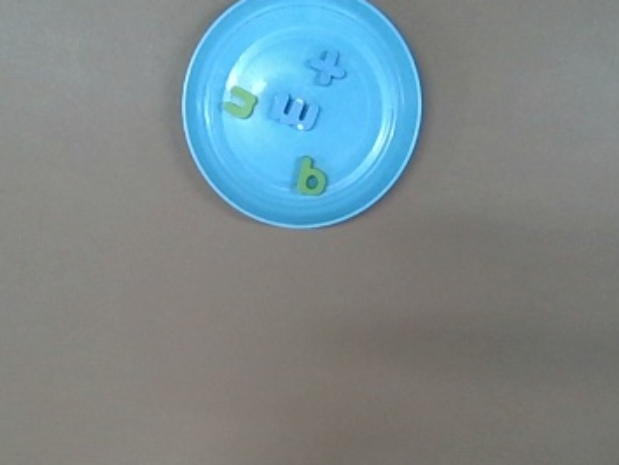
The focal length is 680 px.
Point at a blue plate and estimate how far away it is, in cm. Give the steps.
Location: (303, 93)
Endpoints: (216, 190), (387, 19)
Apparent size = sqrt((387 - 216)^2 + (190 - 19)^2) = 242 px
Actual size: about 19.9 cm
Depth = focal length * actual size / apparent size = 680 * 19.9 / 242 = 55.9 cm
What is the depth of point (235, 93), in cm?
57.9
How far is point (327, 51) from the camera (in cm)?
57.2
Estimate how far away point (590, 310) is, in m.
0.629
